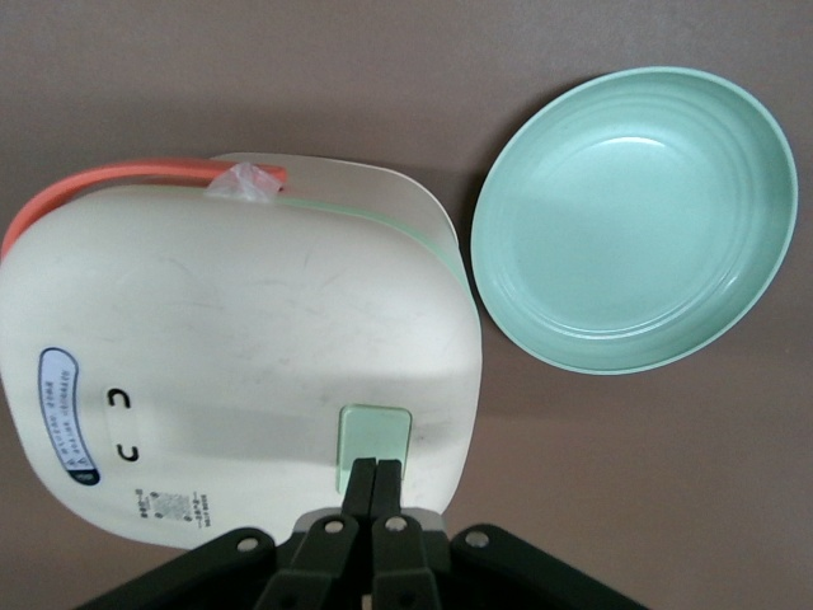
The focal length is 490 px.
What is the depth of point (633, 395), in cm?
38.6
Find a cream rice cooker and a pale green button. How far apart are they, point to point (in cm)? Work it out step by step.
Cream rice cooker: at (243, 381), depth ≈ 17.0 cm
Pale green button: at (376, 435), depth ≈ 17.8 cm
Gap across the image ≈ 5.0 cm
Depth gap = 17.8 - 17.0 = 0.8 cm
Total distance = √(gap across the image² + depth gap²) = √(5.0² + 0.8²) = 5.1 cm
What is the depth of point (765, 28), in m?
0.280
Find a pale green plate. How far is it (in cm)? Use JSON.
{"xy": [634, 216], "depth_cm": 32.0}
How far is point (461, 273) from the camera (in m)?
0.207
